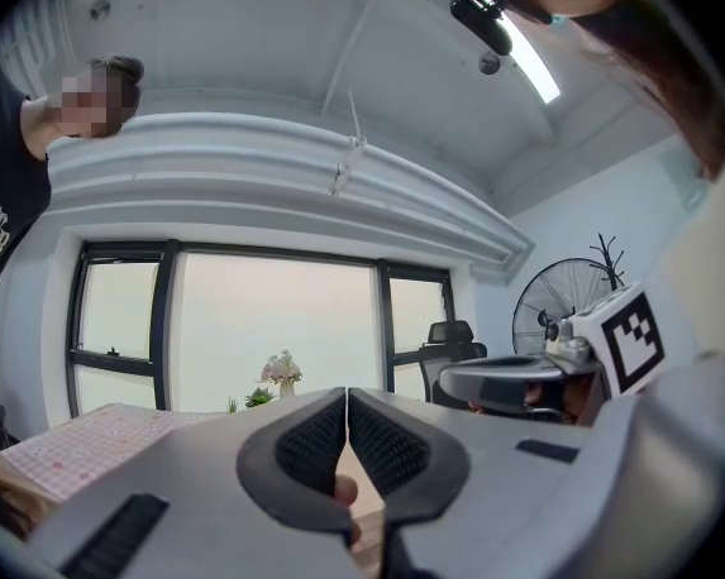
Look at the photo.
In this image, the depth of point (325,190) is roughly 1.11 m.
From the viewpoint, point (513,300) is farther than point (195,207) by approximately 1.42 m.
Of point (313,243) and point (409,379), the one nearer the lens is point (313,243).
Point (468,161) is at a depth of 2.32 m.
In this image, the depth of point (249,288) is roughly 1.27 m.
As the crow flies, point (195,207) to point (313,243) is 0.84 m.
The distance of point (513,300) from point (249,288) is about 3.11 m.
